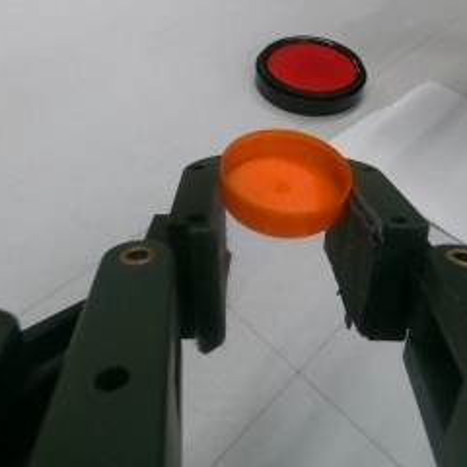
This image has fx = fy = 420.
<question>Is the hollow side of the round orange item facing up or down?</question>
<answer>Facing up</answer>
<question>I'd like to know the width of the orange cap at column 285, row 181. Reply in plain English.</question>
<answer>Maybe 3.2 cm.</answer>
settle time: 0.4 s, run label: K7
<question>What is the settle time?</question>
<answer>The settle time is 0.4 s.</answer>
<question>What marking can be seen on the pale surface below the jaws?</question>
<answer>Thin dark straight lines cross each other on the surface.</answer>
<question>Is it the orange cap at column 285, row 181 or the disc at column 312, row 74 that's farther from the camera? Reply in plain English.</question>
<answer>The disc, by depth.</answer>
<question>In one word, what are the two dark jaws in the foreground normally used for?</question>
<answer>Gripping</answer>
